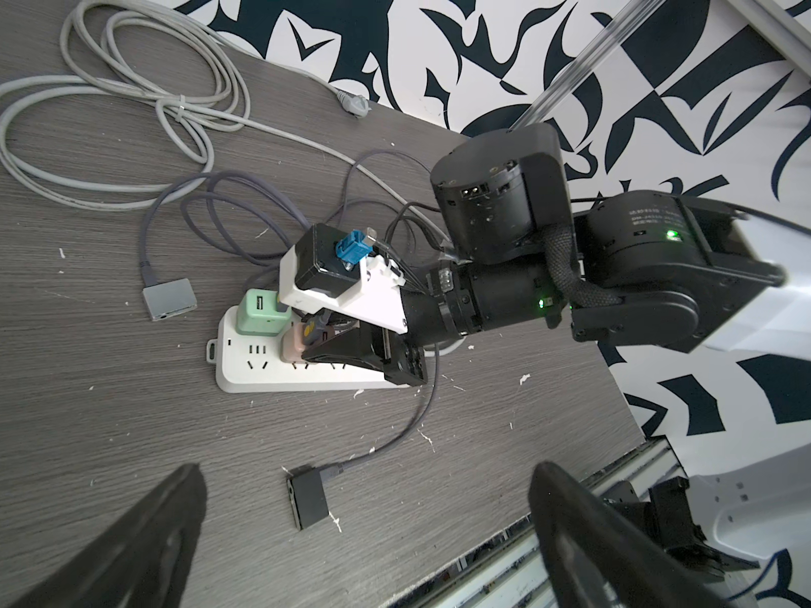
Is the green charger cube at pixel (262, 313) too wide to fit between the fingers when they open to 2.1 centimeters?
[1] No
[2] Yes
2
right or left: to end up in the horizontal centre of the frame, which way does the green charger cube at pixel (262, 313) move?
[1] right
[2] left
1
